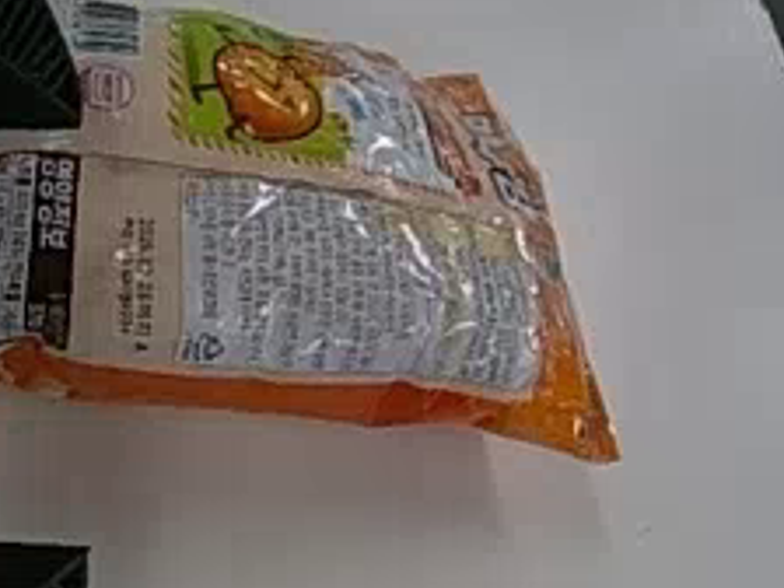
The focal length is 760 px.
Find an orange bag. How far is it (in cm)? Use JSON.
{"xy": [316, 285], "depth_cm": 20.5}
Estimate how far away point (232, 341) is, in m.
0.19
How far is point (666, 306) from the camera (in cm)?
35.6
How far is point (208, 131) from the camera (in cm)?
21.0
